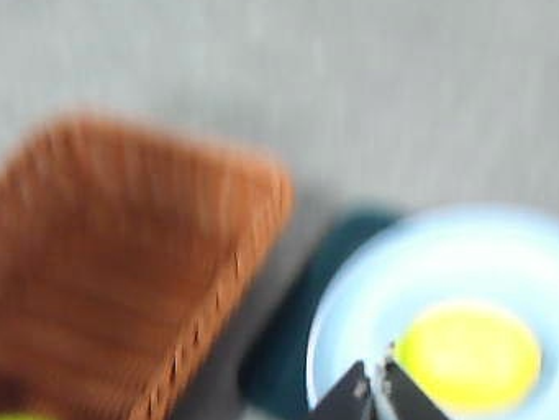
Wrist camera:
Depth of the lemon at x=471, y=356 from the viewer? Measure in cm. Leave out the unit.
36.1
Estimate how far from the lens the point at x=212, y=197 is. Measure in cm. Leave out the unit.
49.0
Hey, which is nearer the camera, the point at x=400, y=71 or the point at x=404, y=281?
point at x=404, y=281
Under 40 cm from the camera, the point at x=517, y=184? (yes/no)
no
